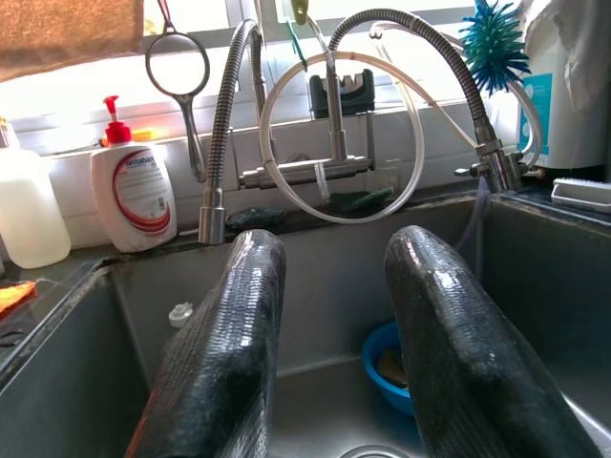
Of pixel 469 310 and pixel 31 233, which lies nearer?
pixel 469 310

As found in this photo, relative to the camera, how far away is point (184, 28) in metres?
0.52

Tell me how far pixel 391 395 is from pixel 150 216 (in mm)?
366

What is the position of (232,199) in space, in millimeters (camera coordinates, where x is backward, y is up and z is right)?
(-523, 36, -104)

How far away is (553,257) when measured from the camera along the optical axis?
431mm

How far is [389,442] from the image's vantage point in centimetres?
42.9

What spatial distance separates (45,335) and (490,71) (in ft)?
1.57

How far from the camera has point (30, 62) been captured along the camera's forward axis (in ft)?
1.48

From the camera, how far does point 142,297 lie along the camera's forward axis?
0.48m

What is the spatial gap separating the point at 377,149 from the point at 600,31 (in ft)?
0.90

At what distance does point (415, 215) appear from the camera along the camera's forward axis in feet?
1.75

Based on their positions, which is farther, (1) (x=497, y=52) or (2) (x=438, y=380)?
(1) (x=497, y=52)

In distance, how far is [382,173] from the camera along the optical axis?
54.2 centimetres

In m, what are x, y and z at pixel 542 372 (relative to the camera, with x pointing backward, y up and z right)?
(-0.056, -0.022, 0.035)

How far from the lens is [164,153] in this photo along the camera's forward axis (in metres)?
0.51

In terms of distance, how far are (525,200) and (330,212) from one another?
244 millimetres

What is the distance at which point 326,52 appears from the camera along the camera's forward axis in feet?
1.55

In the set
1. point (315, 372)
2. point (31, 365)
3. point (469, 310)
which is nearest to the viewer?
point (469, 310)

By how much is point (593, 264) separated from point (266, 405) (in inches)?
17.18

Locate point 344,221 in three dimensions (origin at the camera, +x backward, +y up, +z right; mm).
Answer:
(-493, 6, 47)

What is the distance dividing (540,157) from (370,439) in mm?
420

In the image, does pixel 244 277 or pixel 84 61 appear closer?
pixel 244 277

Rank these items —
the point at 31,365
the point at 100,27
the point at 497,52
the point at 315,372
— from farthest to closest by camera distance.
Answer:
the point at 315,372 → the point at 100,27 → the point at 497,52 → the point at 31,365
